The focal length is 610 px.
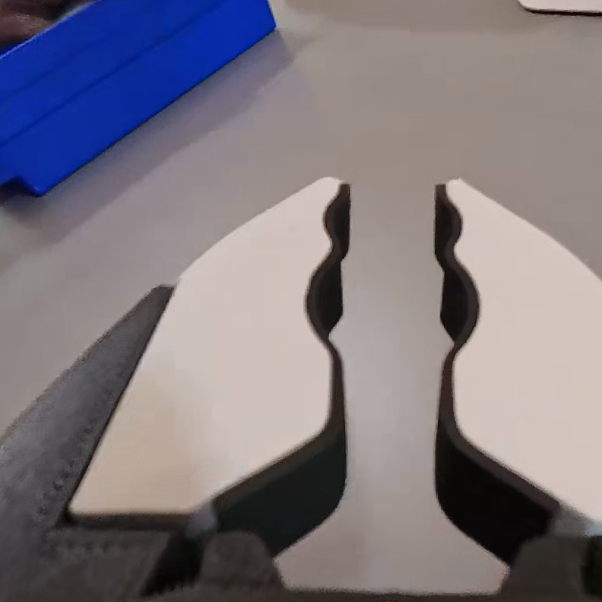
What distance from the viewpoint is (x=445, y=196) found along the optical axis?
11.7cm

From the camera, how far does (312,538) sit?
22.2cm

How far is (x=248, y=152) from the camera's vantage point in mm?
428

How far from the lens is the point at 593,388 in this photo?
0.252 feet

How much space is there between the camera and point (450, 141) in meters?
0.338

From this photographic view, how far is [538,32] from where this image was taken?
0.380 m

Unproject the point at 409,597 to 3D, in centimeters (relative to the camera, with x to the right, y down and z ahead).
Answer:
(1.0, 2.5, 5.7)

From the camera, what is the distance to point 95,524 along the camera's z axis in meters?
0.071

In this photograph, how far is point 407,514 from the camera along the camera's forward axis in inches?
8.31

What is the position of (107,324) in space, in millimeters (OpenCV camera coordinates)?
(-101, 9, 358)

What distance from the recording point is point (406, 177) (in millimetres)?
332
